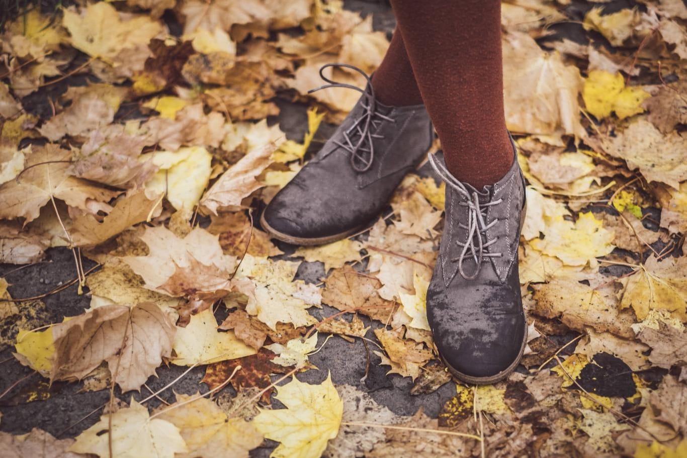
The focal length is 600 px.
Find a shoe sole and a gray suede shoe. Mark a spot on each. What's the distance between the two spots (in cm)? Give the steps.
Shoe sole: at (513, 364), depth: about 56.8 cm
Gray suede shoe: at (480, 278), depth: about 59.4 cm
Difference in the image plane: about 8.3 cm
Depth difference = 59.4 - 56.8 = 2.6 cm
Distance = sqrt(difference in the image plane^2 + depth difference^2) = sqrt(8.3^2 + 2.6^2) = 8.7 cm
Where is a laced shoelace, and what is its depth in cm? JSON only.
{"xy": [473, 221], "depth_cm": 59.5}
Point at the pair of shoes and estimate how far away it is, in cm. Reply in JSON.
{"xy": [466, 237], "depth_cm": 60.6}
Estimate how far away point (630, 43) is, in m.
0.903
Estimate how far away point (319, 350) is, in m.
0.616
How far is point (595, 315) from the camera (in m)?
0.614
